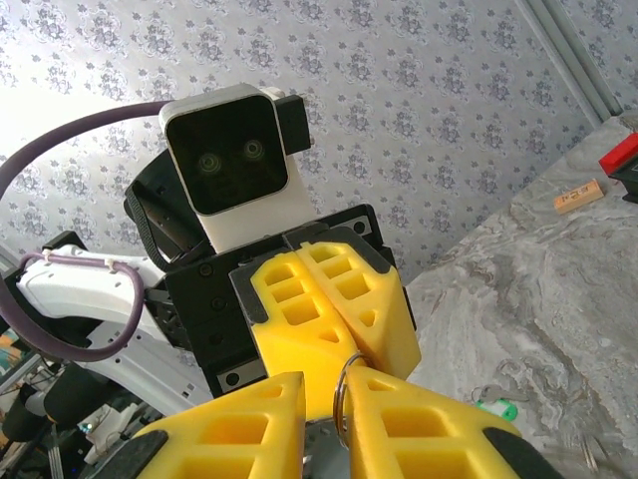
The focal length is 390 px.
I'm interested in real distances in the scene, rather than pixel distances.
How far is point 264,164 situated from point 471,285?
51.8 cm

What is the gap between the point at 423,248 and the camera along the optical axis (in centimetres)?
78.3

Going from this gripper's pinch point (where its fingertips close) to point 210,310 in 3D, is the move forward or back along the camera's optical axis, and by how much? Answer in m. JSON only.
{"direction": "forward", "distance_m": 0.071}

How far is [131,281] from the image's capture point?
0.334 m

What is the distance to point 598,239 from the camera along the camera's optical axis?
0.485 meters

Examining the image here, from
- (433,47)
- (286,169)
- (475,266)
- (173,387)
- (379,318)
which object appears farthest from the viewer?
(433,47)

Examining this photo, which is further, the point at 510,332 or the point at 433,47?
the point at 433,47

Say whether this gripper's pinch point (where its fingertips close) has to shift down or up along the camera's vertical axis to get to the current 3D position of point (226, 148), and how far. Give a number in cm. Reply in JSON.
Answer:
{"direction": "up", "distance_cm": 7.2}

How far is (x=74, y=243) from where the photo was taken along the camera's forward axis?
0.422 m

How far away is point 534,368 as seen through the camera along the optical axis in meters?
0.414

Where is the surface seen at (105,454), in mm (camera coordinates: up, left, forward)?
(-641, 643, 1151)

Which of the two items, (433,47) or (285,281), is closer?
(285,281)

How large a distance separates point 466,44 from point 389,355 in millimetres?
736

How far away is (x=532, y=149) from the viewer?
29.33 inches

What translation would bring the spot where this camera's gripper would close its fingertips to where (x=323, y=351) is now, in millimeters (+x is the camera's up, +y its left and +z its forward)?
(6, 0, 11)

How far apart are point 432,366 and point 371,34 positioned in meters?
0.553

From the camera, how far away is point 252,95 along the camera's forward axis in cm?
14.9

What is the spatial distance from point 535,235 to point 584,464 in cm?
34.5

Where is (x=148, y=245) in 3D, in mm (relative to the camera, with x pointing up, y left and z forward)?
(-4, 120, 270)

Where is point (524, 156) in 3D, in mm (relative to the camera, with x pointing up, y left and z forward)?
(162, -395, 748)

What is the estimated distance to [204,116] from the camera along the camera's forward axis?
144 millimetres

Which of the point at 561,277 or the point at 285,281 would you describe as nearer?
the point at 285,281

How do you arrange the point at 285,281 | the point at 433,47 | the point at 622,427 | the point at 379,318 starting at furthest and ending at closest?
the point at 433,47, the point at 622,427, the point at 285,281, the point at 379,318

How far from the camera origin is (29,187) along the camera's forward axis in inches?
27.84

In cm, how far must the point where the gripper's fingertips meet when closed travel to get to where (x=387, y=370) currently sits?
1.9

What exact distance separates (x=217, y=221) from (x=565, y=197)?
57.7cm

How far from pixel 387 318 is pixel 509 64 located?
0.756 meters
